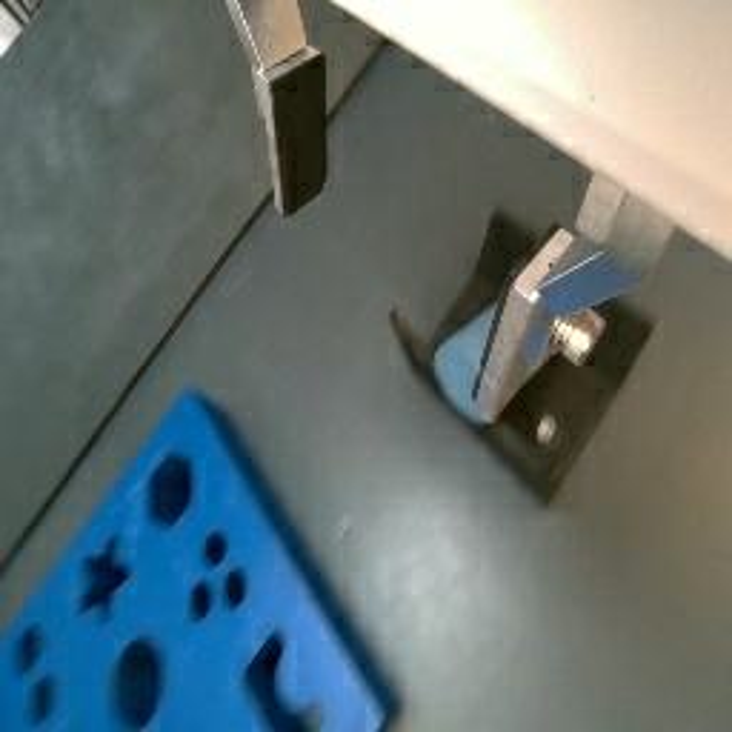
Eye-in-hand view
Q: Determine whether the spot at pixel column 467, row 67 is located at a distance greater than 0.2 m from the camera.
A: no
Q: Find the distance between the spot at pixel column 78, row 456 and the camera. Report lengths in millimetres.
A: 430 mm
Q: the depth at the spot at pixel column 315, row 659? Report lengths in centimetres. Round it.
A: 26 cm
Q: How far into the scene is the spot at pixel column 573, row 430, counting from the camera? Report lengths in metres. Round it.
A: 0.29 m
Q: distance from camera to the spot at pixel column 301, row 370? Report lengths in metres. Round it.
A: 0.38 m
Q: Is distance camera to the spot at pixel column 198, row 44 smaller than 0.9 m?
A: yes
